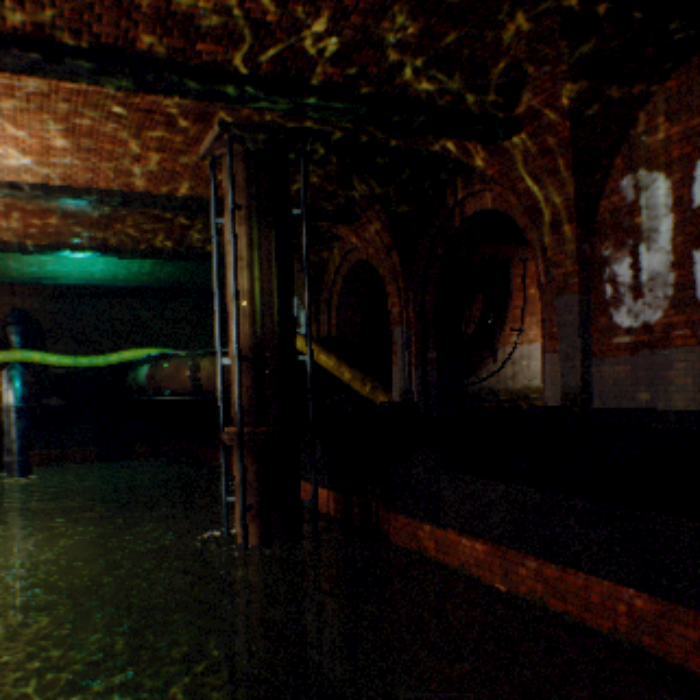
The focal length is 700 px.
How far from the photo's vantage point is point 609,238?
9.11m

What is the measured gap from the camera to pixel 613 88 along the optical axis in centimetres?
826

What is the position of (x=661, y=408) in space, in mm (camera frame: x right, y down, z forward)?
(3817, 739, 8262)

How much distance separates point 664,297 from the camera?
326 inches

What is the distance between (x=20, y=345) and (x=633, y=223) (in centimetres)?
2081

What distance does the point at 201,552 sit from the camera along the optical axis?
892 inches

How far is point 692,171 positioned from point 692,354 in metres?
2.09

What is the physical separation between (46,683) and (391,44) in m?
14.9

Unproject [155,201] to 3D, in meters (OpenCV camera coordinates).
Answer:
(-3.22, -2.44, 12.18)

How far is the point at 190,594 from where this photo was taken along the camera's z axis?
19.8m

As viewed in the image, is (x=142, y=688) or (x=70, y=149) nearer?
(x=70, y=149)

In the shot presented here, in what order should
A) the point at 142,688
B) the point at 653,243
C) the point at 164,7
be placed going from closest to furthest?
the point at 164,7
the point at 653,243
the point at 142,688

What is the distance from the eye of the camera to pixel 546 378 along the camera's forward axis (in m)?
10.1

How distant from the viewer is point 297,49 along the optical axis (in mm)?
7382

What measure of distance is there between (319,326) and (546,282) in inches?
362

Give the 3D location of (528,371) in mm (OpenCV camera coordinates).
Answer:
(5566, 738, 21218)

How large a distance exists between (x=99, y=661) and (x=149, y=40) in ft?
46.9

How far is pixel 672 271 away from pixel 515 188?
2.68 meters

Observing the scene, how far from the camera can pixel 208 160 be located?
11174mm

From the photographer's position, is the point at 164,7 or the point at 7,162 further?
the point at 7,162

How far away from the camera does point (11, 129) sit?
10.0m

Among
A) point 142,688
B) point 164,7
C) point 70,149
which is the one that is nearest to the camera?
point 164,7
